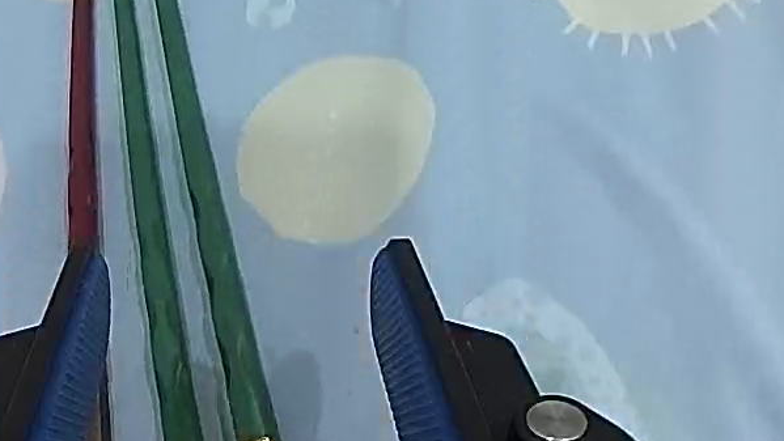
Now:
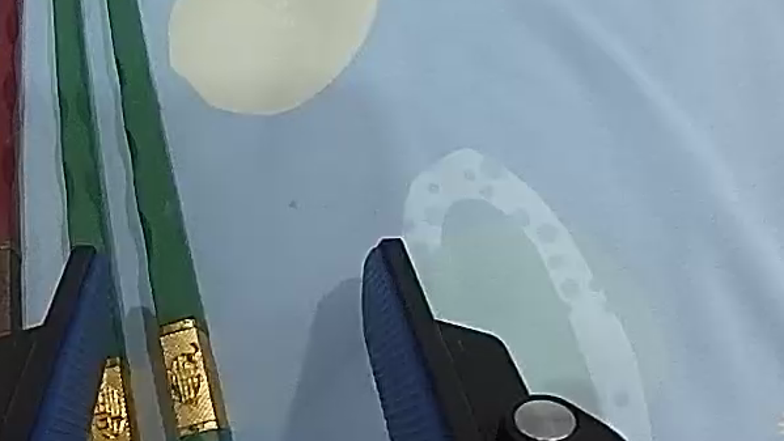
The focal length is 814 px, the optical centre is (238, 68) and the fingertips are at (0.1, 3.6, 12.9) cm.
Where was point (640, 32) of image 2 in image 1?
[676, 157]
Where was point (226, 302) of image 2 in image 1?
[298, 420]
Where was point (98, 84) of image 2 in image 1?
[173, 214]
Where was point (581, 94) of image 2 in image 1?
[620, 222]
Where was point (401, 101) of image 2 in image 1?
[455, 230]
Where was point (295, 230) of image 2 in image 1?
[358, 353]
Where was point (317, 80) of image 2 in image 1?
[378, 211]
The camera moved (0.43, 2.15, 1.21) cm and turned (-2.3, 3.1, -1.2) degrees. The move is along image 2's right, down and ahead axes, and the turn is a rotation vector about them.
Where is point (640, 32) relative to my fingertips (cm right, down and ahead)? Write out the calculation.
Match in image 1: (676, 157)
Lens distortion: too large to triangulate
Depth by eye: about 14.5 cm
Right of the camera: about 7.8 cm
Down from the camera: about -0.7 cm
From the fingertips = (right, down, depth) - fingertips = (7.8, -0.7, 14.5) - (0.1, 3.6, 12.9) = (7.7, -4.3, 1.6) cm
If I closed now, would that point be between the fingertips? no
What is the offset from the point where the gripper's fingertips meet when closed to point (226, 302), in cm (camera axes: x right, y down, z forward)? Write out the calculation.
Match in image 1: (298, 420)
Lens distortion: too large to triangulate
Depth by eye: about 13.7 cm
Right of the camera: about -0.2 cm
Down from the camera: about 4.1 cm
From the fingertips = (right, down, depth) - fingertips = (-0.2, 4.1, 13.7) - (0.1, 3.6, 12.9) = (-0.3, 0.5, 0.8) cm
If I closed now, would that point be between the fingertips? maybe
